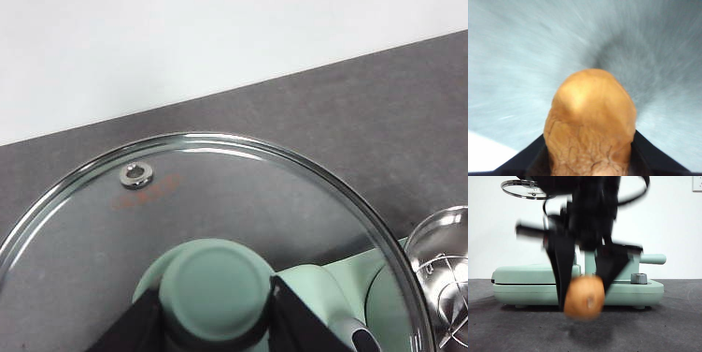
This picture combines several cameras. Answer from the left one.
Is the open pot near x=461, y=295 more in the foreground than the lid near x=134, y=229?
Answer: no
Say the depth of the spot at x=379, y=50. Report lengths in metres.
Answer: I'd say 0.699 metres.
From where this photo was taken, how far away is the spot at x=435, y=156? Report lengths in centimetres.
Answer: About 58.4 centimetres.
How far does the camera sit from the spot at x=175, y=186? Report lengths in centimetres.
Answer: 17.1 centimetres or so.
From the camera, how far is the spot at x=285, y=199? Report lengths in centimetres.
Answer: It's roughly 17.8 centimetres from the lens.
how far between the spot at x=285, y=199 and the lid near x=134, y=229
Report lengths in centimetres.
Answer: Estimated: 6.3 centimetres.
